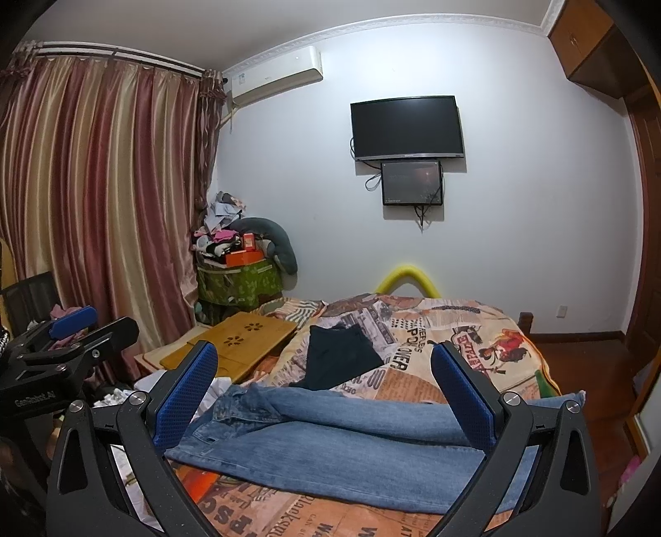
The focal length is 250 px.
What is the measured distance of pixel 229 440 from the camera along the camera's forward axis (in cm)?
34.3

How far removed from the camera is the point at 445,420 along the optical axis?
352mm

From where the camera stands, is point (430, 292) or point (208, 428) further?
point (430, 292)

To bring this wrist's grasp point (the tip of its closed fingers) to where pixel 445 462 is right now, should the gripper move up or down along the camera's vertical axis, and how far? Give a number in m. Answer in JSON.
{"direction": "down", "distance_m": 0.258}

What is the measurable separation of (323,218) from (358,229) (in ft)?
0.914

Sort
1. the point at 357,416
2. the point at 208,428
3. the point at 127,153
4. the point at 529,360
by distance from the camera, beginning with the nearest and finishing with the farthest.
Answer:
the point at 357,416 → the point at 208,428 → the point at 529,360 → the point at 127,153

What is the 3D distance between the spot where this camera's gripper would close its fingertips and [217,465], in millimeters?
322

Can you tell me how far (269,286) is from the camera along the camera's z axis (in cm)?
192.8

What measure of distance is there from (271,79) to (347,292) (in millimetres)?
1835

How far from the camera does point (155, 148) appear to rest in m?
1.464

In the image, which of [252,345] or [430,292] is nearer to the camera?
[252,345]

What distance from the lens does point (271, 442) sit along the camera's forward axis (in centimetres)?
33.5

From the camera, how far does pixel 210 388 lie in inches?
23.94

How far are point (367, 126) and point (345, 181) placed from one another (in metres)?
0.434

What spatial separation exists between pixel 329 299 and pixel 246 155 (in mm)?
1433

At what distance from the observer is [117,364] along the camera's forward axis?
46.55 inches

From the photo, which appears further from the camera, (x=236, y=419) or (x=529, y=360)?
(x=529, y=360)

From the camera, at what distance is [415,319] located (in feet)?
2.878

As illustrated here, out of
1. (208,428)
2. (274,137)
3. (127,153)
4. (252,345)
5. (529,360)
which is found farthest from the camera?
(274,137)

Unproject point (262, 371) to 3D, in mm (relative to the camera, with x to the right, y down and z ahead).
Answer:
(-206, 325, 799)

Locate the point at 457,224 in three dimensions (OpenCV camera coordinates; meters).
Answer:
(0.875, -0.325, 1.477)

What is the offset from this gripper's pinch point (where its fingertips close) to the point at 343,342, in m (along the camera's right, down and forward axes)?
(0.061, 0.181, 0.663)

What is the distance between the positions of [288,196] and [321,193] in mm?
279

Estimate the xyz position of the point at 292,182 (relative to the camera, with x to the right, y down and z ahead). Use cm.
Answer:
(-24.2, -71.1, 188.7)

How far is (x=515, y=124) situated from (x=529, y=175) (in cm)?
35.7

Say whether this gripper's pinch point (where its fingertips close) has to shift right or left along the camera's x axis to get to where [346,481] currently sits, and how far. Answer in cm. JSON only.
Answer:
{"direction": "right", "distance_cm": 2.9}

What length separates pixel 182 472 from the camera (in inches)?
10.33
